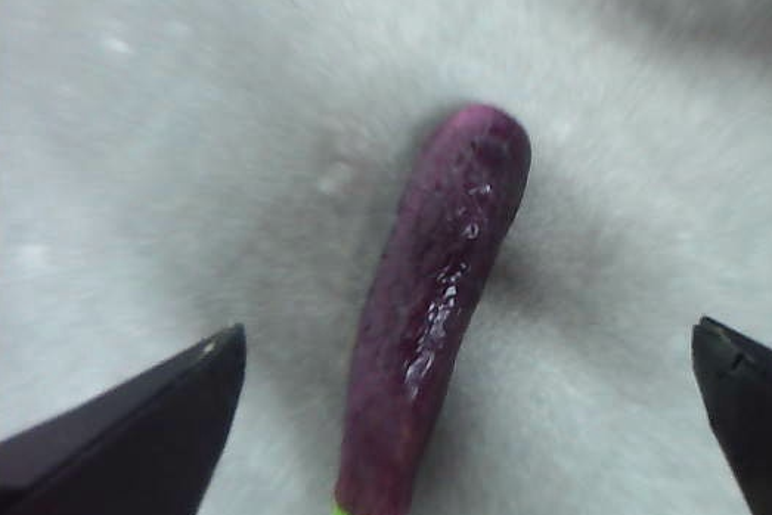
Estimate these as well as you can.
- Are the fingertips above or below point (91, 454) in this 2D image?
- above
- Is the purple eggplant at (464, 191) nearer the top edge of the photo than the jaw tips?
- yes
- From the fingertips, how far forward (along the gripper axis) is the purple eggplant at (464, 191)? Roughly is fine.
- roughly 0.10 m
